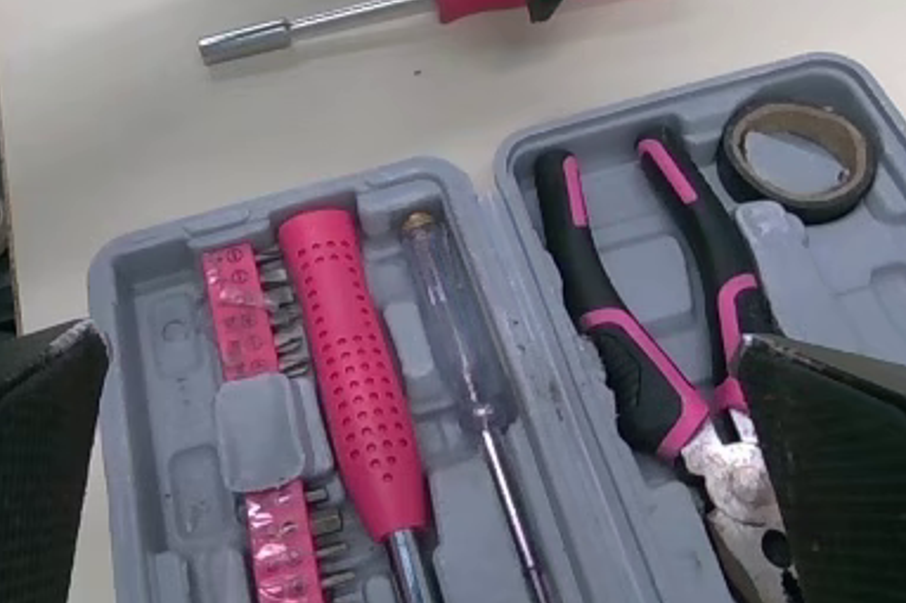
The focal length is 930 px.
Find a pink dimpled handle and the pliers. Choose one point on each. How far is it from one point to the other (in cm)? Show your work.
Pink dimpled handle: at (358, 374), depth ≈ 24.8 cm
Pliers: at (668, 422), depth ≈ 23.0 cm
Difference across the image ≈ 7.8 cm
Depth difference = 24.8 − 23.0 = 1.8 cm
Straight-line distance = √(difference across the image² + depth difference²) = √(7.8² + 1.8²) = 8.0 cm
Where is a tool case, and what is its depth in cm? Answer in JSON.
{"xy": [900, 280], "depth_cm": 25.4}
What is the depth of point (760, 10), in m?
0.317
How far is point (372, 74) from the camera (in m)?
0.326
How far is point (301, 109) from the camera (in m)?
0.323
